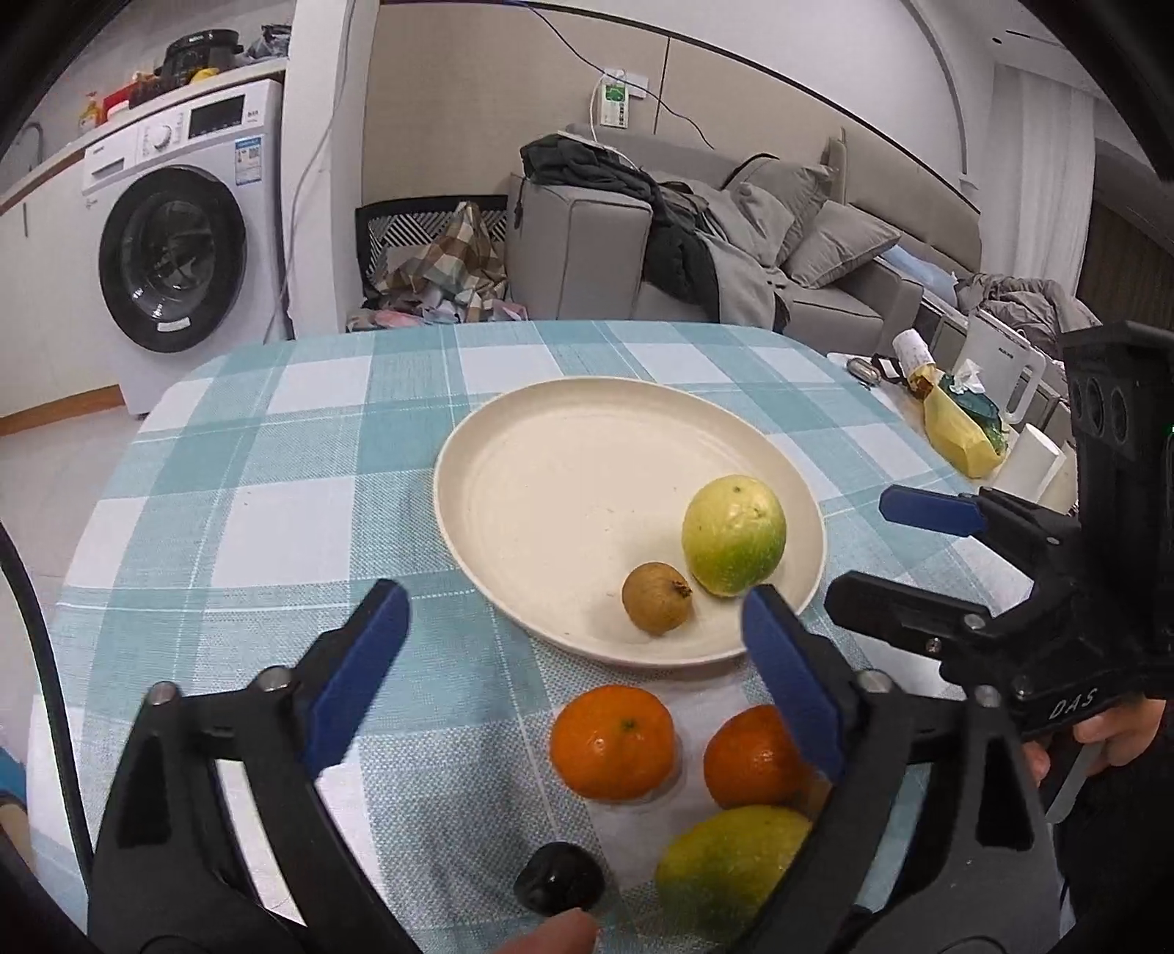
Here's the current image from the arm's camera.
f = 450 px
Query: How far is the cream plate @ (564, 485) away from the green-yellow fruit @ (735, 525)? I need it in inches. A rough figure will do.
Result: around 4 in
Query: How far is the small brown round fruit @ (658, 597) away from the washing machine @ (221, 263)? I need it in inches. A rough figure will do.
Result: around 41 in
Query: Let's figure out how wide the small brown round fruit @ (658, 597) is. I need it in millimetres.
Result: around 26 mm
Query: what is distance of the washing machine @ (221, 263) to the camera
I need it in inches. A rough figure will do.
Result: around 26 in
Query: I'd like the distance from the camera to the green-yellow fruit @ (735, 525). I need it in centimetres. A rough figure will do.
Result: around 18 cm
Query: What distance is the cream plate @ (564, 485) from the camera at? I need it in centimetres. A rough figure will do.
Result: around 24 cm
